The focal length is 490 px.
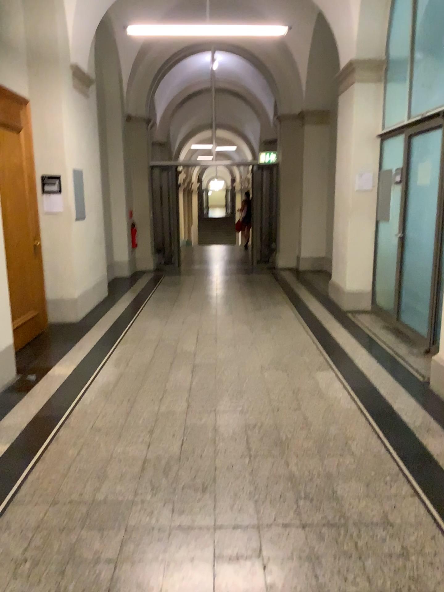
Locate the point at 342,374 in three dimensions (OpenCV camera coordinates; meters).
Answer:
(1.01, 0.71, 4.10)

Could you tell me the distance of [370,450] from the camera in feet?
9.46

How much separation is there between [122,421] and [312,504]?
1.44m

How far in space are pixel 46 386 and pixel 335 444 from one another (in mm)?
2267

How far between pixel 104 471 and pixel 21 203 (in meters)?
3.09

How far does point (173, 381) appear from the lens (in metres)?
3.99

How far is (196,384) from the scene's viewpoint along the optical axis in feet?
12.9

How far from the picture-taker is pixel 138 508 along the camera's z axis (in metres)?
2.36

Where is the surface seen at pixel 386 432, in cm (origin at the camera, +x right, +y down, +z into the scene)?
(104, 90, 309)

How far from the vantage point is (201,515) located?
2305 millimetres

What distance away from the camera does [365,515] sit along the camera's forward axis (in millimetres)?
2291

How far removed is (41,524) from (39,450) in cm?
72

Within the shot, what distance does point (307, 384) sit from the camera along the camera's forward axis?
3.92m

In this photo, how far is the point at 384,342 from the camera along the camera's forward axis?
4988 mm

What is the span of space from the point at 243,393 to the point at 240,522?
1.52 metres

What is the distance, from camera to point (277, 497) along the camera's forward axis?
2443mm

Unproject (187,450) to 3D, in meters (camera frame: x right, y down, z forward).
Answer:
(-0.20, 0.95, 2.89)
